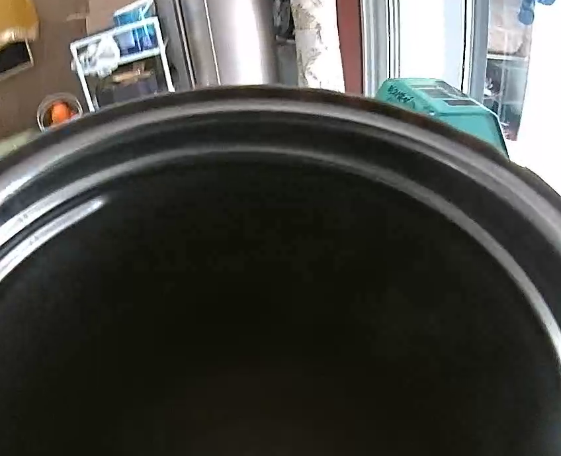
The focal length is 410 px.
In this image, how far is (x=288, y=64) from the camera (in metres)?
1.581

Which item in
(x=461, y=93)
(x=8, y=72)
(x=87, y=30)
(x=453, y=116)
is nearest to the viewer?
(x=453, y=116)

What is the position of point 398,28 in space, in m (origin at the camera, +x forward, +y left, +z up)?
(1.375, -0.445, 0.772)

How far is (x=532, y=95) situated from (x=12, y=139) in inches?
92.75

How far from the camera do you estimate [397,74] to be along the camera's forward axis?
58.02 inches

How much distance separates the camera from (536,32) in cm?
127.0

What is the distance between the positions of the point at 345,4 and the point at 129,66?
2.660ft

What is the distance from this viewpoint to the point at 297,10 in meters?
1.263

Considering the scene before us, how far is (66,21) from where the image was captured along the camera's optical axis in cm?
144.9

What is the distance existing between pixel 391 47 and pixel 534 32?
24.81 inches

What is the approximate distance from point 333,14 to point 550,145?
1049 millimetres

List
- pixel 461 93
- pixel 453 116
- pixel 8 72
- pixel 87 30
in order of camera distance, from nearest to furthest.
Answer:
pixel 453 116 < pixel 461 93 < pixel 87 30 < pixel 8 72

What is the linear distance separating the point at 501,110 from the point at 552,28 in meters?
0.559

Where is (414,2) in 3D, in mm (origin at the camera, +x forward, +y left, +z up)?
(1342, -512, 888)

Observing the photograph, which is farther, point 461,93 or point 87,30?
point 87,30

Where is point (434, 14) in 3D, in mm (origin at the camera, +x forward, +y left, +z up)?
(1382, -608, 874)

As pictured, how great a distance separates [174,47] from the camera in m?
1.433

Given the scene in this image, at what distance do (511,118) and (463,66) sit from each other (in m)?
1.021

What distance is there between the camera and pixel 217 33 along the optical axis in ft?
4.367

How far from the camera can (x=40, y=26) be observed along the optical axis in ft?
4.669

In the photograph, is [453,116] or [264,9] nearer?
[453,116]

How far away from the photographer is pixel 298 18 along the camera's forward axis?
1284mm

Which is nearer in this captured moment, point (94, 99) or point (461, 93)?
point (461, 93)
